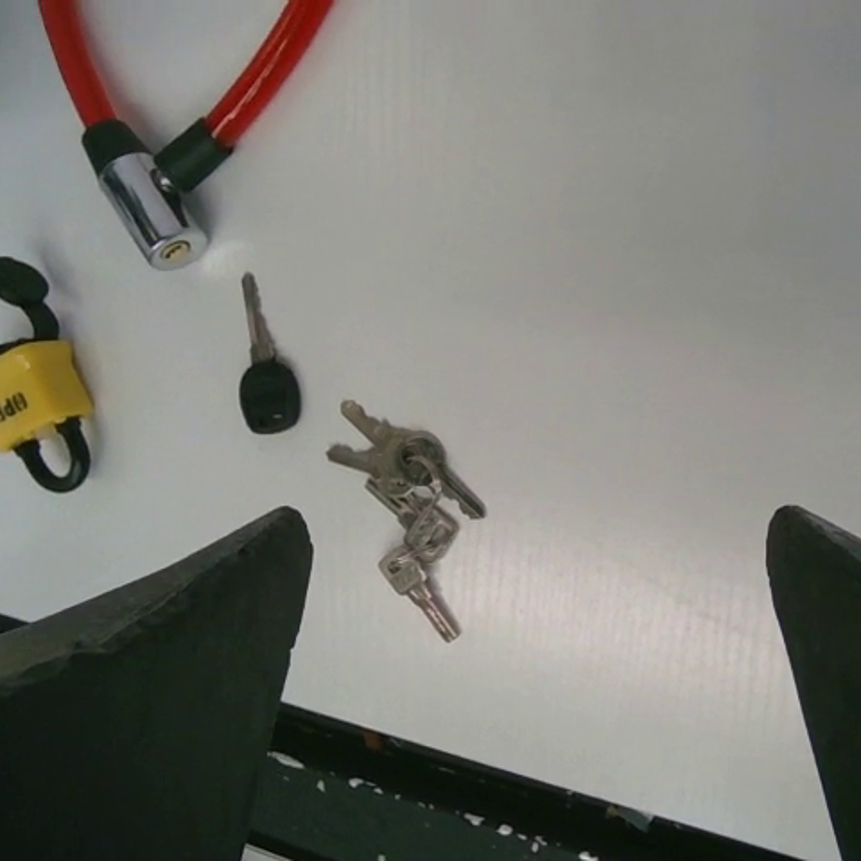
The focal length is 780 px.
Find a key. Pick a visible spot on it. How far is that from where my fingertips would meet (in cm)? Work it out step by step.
Where the fingertips would meet: pixel (535, 524), depth ≈ 14.9 cm
Key: pixel (402, 569), depth ≈ 28.9 cm
Forward = object depth - fingertip depth = 28.9 - 14.9 = 14.0 cm
Right of the fingertips ≈ -5.0 cm
Down from the fingertips ≈ 3.4 cm
Distance = √(forward² + right² + down²) = √(14.0² + (-5.0)² + 3.4²) = 15.2 cm
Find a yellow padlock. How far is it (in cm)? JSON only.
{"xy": [22, 390], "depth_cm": 32.2}
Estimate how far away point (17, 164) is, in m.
0.342
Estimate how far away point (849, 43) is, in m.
0.217
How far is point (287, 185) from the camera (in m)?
0.291
